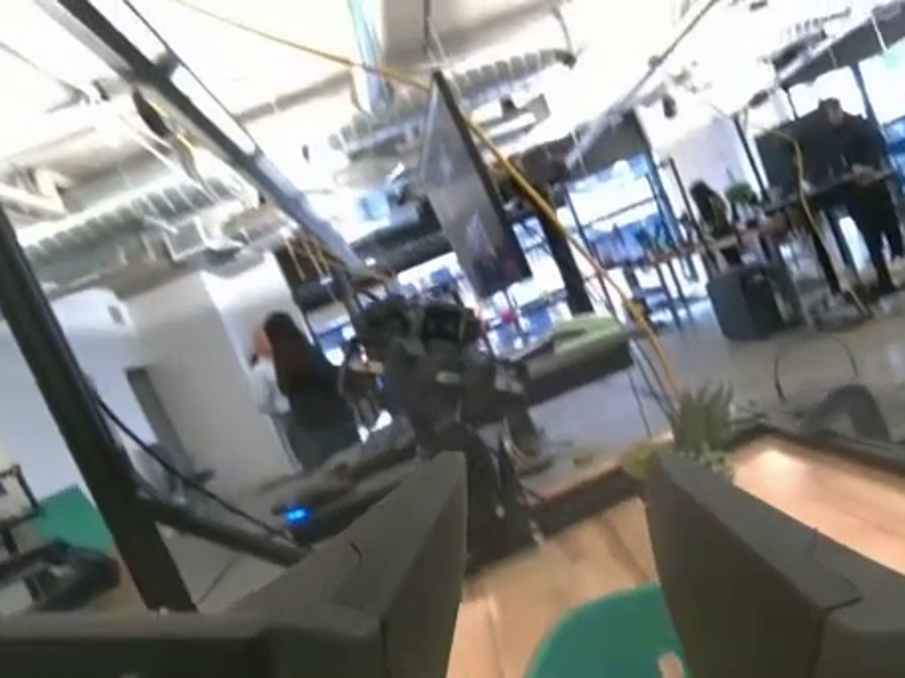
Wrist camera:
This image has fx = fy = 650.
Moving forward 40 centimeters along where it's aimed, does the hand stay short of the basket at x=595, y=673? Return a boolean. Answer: False
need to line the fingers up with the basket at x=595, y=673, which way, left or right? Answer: Right
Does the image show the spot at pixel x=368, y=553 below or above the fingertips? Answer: Below
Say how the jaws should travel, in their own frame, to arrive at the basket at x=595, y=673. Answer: Right: 4.2 centimeters, down: 24.4 centimeters and forward: 18.9 centimeters
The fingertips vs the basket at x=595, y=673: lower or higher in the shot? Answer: Higher
